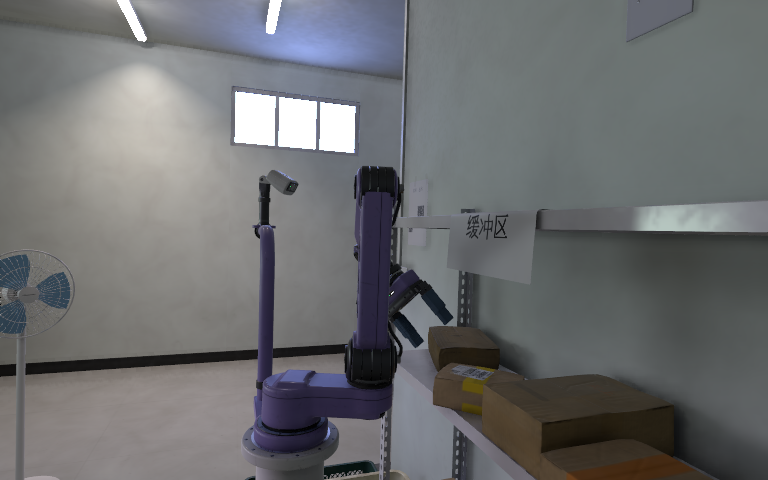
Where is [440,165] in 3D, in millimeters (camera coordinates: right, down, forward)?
(234, -308, 1787)

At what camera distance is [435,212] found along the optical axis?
182.2 cm

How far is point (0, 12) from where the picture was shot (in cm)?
348.1

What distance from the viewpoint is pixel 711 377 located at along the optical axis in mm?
763

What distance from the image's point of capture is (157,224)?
4.030 metres

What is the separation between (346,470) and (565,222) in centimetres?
189.4

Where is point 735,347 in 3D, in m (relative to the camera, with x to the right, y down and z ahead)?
(0.592, 0.181, 0.728)

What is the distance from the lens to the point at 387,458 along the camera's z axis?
1443 millimetres

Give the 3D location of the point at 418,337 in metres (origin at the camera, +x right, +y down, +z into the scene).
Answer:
(0.075, 0.212, 0.941)

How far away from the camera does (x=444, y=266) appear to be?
1.735 m

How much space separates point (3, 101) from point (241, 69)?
1961 millimetres

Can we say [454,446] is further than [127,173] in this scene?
No

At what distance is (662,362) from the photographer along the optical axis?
0.850 meters

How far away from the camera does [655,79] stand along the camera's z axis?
877 millimetres

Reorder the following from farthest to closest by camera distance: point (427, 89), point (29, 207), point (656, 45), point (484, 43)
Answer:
point (29, 207), point (427, 89), point (484, 43), point (656, 45)

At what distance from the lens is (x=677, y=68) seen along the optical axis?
833mm

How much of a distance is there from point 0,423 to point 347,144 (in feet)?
11.726

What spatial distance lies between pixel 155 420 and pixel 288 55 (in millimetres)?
3319

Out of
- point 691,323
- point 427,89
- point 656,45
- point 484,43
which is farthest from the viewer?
point 427,89

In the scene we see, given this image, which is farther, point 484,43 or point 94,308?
point 94,308

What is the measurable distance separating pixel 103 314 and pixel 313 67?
3097mm

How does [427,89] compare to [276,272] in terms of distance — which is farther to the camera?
[276,272]

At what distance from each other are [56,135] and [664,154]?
452.4 centimetres
